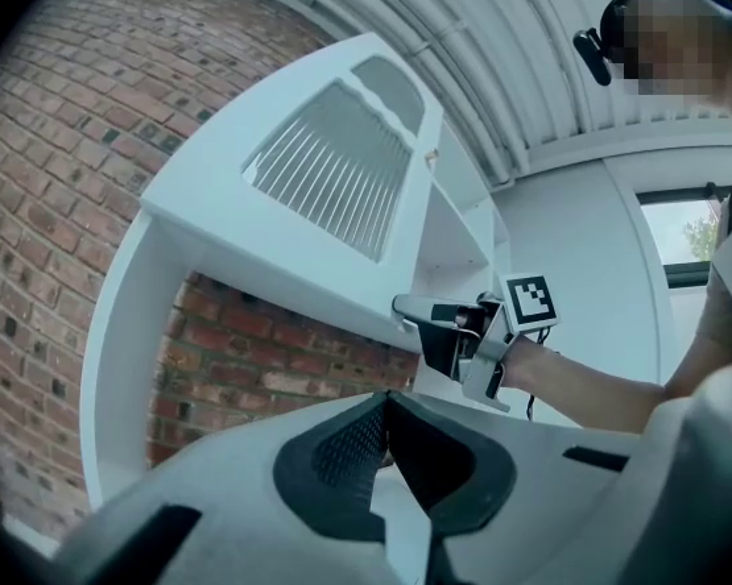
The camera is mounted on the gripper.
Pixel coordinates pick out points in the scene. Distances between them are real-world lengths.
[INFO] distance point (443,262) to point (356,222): 51.9 cm
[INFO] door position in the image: (335,154)
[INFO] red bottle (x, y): Not found
